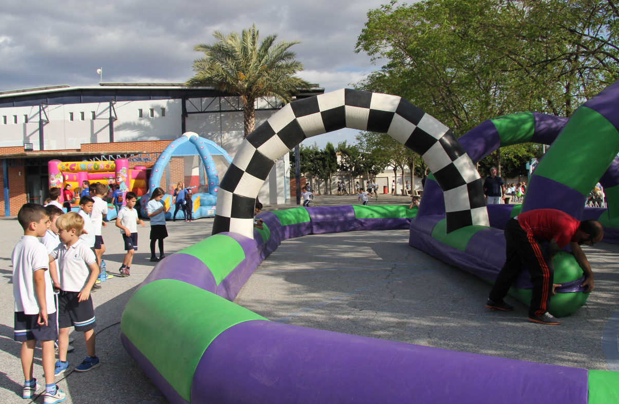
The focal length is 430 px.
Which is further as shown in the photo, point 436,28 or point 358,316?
point 436,28

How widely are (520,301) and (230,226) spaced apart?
14.2 feet

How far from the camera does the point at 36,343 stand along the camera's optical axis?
14.8 feet

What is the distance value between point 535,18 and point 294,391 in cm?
1268

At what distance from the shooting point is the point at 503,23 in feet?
40.7

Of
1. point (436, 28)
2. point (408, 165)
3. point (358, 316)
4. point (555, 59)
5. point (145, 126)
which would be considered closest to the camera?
point (358, 316)

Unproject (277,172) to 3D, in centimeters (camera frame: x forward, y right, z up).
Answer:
(2687, -198, 184)

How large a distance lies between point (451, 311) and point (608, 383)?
3325 millimetres

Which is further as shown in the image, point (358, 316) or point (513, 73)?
point (513, 73)

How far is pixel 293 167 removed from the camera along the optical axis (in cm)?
4834

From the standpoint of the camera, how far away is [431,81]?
18.3m

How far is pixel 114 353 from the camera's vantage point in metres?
3.98

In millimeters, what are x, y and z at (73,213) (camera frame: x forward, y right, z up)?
(3922, -2148, -102)

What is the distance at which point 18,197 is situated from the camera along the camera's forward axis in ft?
84.5

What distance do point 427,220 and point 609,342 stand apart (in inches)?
189

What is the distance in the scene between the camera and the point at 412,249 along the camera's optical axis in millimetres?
9263

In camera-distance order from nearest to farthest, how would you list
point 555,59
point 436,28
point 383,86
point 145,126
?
point 555,59 < point 436,28 < point 383,86 < point 145,126

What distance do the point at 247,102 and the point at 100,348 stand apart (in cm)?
2127

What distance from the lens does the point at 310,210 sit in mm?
12714

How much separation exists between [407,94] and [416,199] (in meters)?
6.77

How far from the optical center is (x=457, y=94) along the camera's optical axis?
18.3 meters

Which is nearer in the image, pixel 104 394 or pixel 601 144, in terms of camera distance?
pixel 104 394

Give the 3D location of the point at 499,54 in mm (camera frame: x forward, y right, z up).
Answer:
(12358, 5461, 4239)
